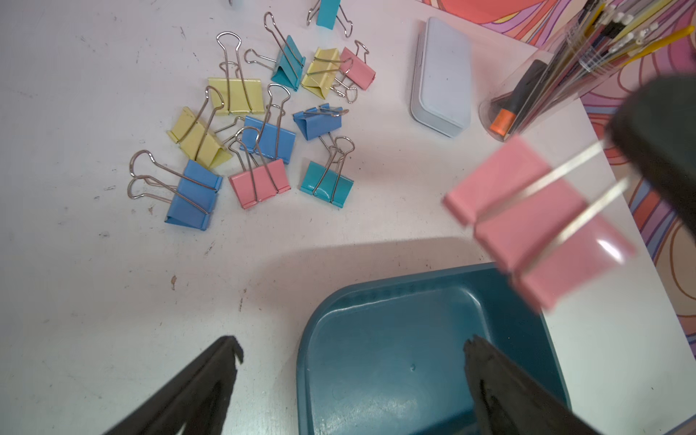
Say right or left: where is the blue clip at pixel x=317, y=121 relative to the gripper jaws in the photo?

left

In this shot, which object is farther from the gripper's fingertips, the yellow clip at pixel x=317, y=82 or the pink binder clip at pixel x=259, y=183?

the yellow clip

